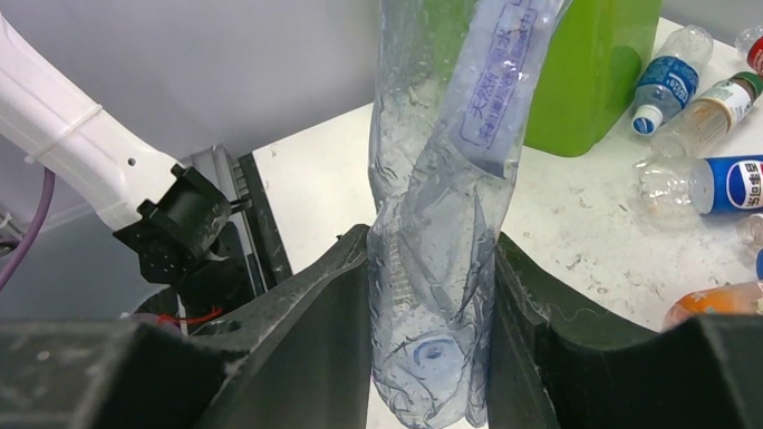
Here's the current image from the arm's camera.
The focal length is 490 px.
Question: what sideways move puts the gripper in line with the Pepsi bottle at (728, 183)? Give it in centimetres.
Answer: Right 28 centimetres.

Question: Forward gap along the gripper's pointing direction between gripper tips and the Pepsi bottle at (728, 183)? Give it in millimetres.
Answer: About 211 millimetres.

